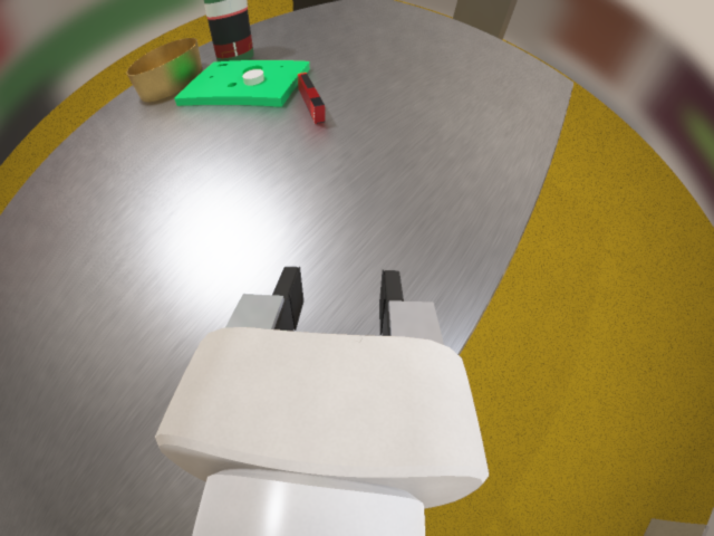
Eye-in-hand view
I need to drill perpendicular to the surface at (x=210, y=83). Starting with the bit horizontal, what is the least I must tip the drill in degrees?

Roughly 90°.

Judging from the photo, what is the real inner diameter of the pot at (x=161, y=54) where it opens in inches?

Roughly 5 inches.

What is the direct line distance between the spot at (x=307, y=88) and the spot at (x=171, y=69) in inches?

Roughly 9 inches.

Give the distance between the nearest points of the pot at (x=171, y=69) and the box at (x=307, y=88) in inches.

Roughly 7 inches.

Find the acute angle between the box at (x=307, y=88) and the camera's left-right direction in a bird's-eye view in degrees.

Roughly 70°.

